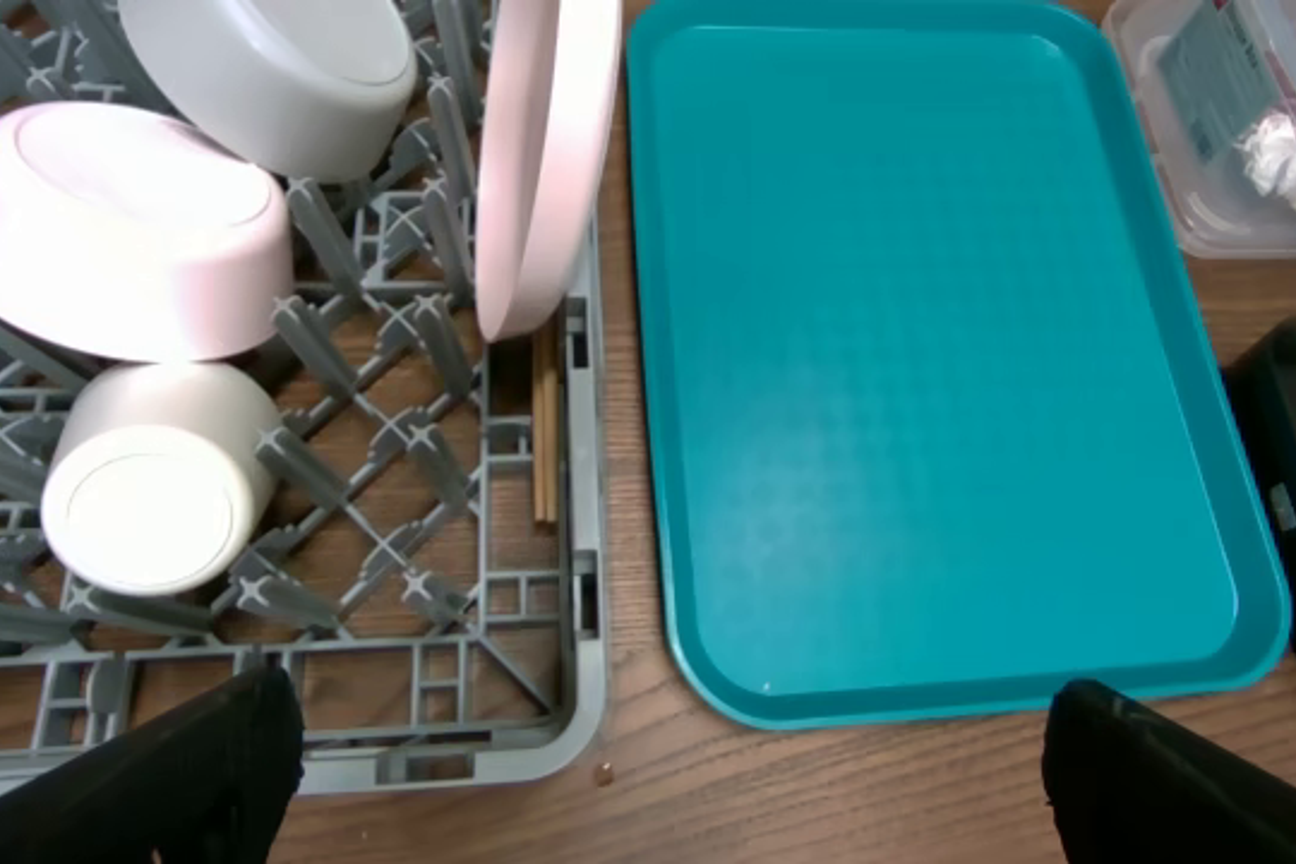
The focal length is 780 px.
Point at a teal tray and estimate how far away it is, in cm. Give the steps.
Pixel: (966, 524)
Edges: (647, 371), (1202, 325)
Span in pixels = sqrt((1202 - 647)**2 + (371 - 325)**2) = 557 px
Actual span ~ 30.0 cm
Depth = focal length * actual span / span in pixels = 780 * 30.0 / 557 = 42.0 cm
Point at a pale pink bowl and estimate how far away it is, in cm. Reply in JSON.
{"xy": [116, 236], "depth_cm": 26.5}
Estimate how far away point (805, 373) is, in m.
0.399
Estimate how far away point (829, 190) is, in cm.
43.7
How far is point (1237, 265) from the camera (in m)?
0.454
